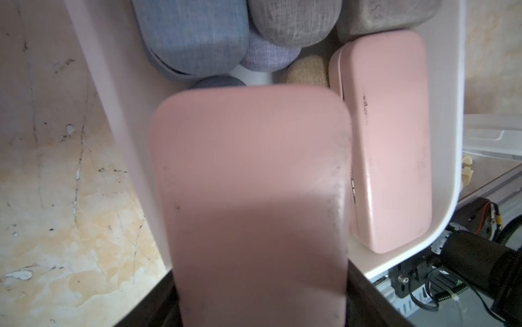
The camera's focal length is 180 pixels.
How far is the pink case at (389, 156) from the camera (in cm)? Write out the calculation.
Actual span ≈ 16.7 cm
Opposite edges: (373, 34), (401, 245)
Apparent span = √((401 - 373)² + (245 - 34)²) = 213 px
Distance = focal length × actual span / apparent span = 180 × 16.7 / 213 = 14.1 cm
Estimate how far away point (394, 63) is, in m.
0.14
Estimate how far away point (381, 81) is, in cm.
13.5
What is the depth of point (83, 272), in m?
0.16
